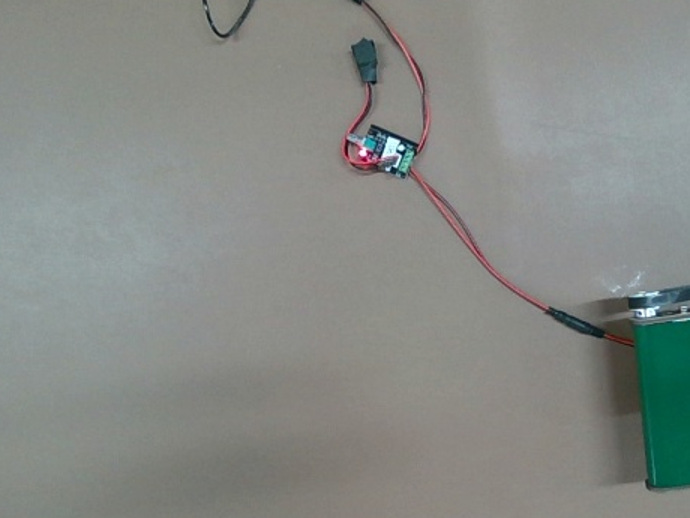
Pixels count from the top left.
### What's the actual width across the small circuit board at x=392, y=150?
0.049 m

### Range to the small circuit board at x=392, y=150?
0.542 m

